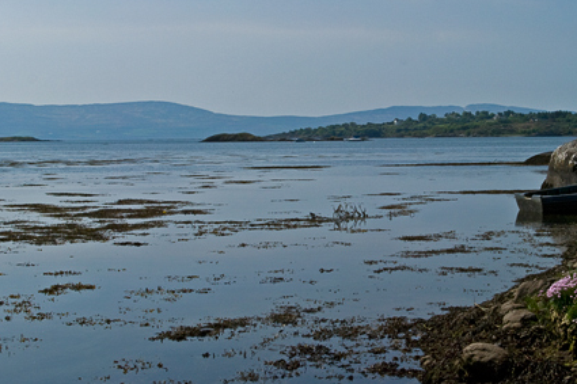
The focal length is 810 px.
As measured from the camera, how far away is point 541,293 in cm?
1044

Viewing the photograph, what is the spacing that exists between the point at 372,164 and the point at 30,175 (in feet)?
88.8

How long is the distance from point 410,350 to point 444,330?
0.86m

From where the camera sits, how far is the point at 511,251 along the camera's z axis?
1764 centimetres

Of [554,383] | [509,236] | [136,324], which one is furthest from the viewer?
[509,236]

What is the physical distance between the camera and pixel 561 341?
8.98 meters

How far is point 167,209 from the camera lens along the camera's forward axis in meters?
29.6

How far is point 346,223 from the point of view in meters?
24.2

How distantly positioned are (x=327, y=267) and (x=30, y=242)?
8900mm

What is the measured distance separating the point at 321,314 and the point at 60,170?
58.1 m

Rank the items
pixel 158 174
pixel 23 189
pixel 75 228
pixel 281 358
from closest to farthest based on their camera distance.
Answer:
pixel 281 358 → pixel 75 228 → pixel 23 189 → pixel 158 174

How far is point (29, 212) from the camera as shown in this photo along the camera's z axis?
29.5 metres

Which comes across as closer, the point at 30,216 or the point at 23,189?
the point at 30,216

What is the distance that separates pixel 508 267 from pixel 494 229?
6341mm

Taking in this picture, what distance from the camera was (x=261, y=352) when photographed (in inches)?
403

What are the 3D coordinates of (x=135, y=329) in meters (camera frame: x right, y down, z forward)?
(-2.13, 1.92, 11.66)

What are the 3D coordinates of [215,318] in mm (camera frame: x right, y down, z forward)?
(-1063, 1860, 12135)

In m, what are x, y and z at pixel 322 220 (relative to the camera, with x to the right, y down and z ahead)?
(1.06, 0.87, 24.84)

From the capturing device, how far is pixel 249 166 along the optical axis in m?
70.1

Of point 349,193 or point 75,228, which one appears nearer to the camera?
point 75,228

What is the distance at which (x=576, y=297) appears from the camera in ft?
30.6

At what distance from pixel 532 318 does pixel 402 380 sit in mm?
2079

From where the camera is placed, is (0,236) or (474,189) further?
(474,189)
